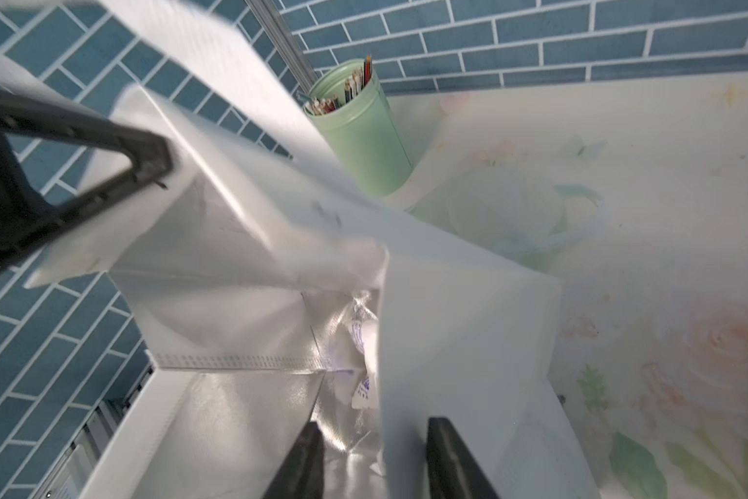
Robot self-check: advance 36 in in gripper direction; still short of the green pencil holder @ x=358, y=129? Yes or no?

no

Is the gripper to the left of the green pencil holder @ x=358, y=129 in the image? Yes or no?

no

